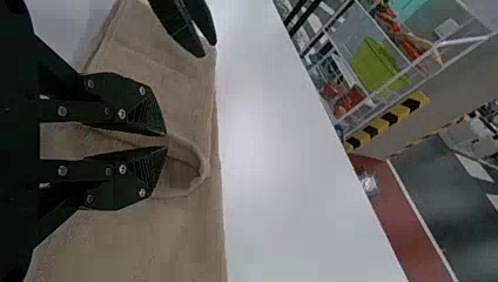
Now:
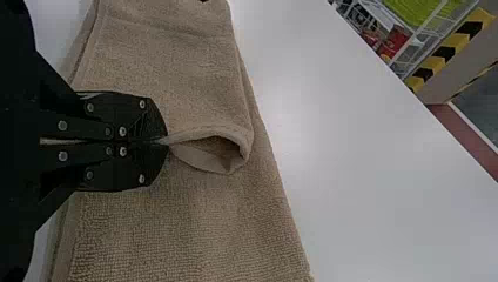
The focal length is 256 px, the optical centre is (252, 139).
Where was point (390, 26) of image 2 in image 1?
[352, 84]
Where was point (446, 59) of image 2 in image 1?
[390, 123]
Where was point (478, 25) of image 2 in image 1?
[417, 103]
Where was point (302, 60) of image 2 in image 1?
[267, 107]
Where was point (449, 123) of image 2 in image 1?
[383, 178]
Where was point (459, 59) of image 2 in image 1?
[400, 127]
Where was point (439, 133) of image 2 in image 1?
[357, 188]
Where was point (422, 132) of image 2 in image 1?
[344, 185]
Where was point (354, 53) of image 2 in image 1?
[309, 109]
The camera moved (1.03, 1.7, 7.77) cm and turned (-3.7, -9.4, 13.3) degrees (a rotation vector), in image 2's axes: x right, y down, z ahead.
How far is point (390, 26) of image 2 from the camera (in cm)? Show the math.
Match in image 1: (352, 84)
Lens distortion: small
With the camera's turn undone = (352, 84) rotated by (3.7, 9.4, -13.3) degrees = (387, 32)
Shift in y = 32 − 26 = 6 px, too small to triangulate
Depth by eye ≈ 179.3 cm
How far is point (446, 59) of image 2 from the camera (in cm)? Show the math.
Match in image 1: (390, 123)
Lens distortion: small
With the camera's turn undone = (390, 123) rotated by (3.7, 9.4, -13.3) degrees = (441, 63)
Shift in x = 441 − 446 = -5 px, too small to triangulate
Depth by eye ≈ 188.3 cm
